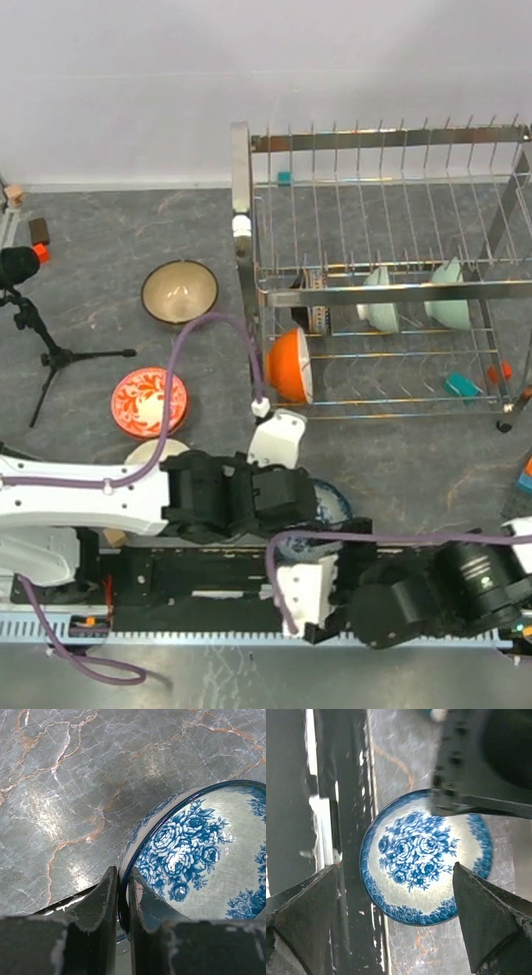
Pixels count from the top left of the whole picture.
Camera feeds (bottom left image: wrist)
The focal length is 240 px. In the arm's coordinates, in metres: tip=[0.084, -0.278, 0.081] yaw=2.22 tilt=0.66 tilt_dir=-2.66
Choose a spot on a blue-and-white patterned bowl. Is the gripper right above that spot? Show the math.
Blue-and-white patterned bowl: pixel (214, 847)
Going straight down, the gripper lands at: (113, 844)
Error right in the picture ≈ 0.073 m
Error up in the picture ≈ 0.006 m
Picture right, in the arm's axes = (cos(yaw), sin(yaw)) = (cos(2.22), sin(2.22)) = (-0.605, 0.797)
Picture up, in the arm's axes = (-sin(yaw), cos(yaw)) = (-0.797, -0.605)
Move = error right × picture right + error up × picture up = 0.073 × (-0.605, 0.797) + 0.006 × (-0.797, -0.605) = (-0.049, 0.055) m
New position = tip + move = (0.084, -0.278) + (-0.049, 0.055) = (0.035, -0.223) m
Distance to move = √((-0.049)² + 0.055²) = 0.074 m
Lined up (within 0.02 m)? 0.074 ≥ 0.02, so no
